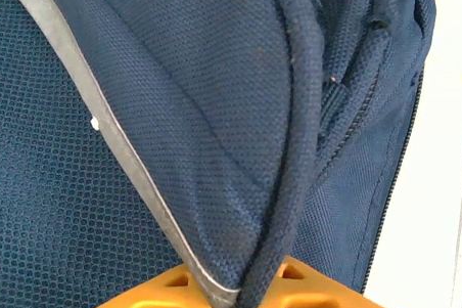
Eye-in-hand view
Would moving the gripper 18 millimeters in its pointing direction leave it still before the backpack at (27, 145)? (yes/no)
yes
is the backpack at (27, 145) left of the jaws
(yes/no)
yes
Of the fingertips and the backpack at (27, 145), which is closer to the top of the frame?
the backpack at (27, 145)
